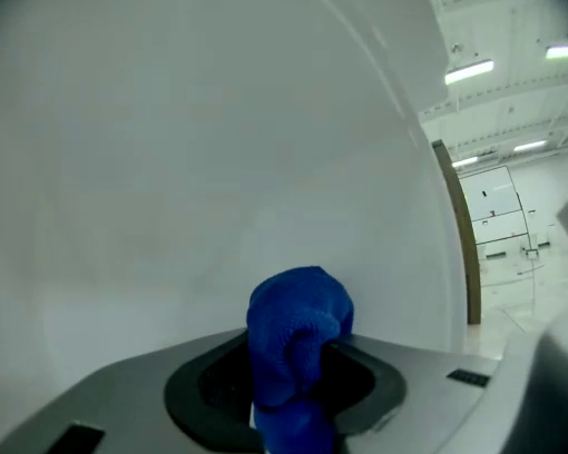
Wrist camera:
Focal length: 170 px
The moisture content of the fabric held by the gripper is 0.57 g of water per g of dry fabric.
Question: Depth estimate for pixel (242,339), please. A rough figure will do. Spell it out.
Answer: Seven centimetres.

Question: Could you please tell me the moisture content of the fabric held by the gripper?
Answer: 0.57 g of water per g of dry fabric

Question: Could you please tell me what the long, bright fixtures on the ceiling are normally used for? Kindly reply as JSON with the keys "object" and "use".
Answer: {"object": "ceiling lights", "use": "lighting up the room"}

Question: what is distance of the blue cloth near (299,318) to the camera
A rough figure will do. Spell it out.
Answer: Seven centimetres.

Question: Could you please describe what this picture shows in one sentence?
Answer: A gripper holds a bunched-up blue cloth in front of a large, smooth white surface, with a bright, white-walled indoor space visible on the right.

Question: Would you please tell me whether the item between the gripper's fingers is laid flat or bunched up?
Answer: It is bunched up.

